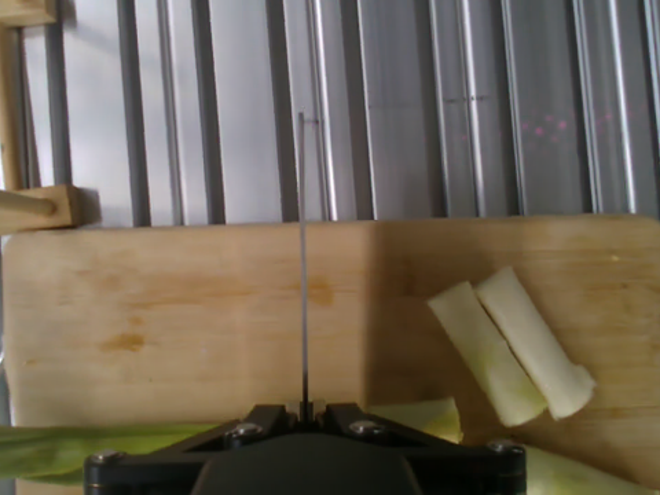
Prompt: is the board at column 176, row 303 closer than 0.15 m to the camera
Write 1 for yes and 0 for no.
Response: 0

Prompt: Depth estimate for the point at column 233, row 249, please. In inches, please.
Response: roughly 12.4 in

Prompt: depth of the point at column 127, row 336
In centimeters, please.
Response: roughly 31.3 cm

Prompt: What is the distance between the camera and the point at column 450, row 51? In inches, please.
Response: roughly 13.2 in

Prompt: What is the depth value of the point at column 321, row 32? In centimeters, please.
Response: roughly 33.6 cm

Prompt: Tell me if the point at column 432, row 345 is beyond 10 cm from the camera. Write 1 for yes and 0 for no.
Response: 1

